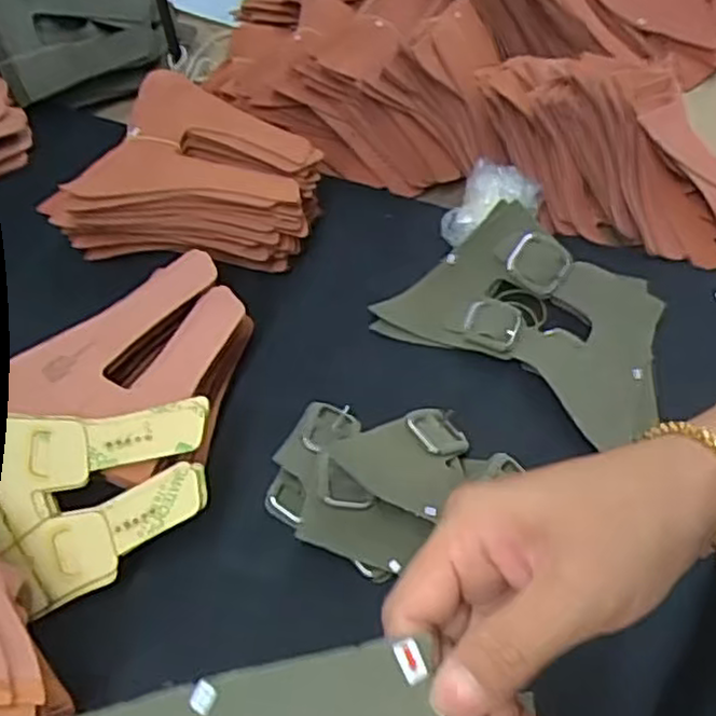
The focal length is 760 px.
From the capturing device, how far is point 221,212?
24.76 inches

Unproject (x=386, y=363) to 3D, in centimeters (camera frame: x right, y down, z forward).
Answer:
(2.4, 0.5, 63.5)

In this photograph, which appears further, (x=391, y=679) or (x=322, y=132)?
(x=322, y=132)

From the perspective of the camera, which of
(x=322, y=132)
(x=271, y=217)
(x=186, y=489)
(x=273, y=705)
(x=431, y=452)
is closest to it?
(x=273, y=705)

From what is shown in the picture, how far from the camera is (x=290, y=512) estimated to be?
0.564 m

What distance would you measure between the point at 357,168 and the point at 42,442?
1.292 ft

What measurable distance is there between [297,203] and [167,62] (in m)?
0.275

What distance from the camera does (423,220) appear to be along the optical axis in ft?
2.251

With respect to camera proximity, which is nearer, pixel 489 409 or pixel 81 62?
pixel 489 409

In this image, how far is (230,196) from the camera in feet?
2.045

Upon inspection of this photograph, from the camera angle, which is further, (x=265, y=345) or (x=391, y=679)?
(x=265, y=345)

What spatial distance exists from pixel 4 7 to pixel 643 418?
2.252 ft

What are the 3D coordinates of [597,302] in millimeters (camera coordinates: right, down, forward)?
(200, -46, 637)

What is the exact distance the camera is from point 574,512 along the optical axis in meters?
0.232

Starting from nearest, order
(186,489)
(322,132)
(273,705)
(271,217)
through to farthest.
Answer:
(273,705)
(186,489)
(271,217)
(322,132)

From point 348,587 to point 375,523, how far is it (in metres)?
0.049

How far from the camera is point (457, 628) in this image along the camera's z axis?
25.6 cm

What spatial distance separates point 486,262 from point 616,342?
0.125 metres

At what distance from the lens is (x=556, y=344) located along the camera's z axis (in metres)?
0.625

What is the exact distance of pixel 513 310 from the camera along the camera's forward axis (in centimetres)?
63.3

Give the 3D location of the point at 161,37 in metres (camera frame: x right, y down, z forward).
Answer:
(-0.204, -0.332, 0.790)

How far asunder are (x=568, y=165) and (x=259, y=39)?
0.380m

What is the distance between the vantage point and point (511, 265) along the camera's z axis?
0.628 m
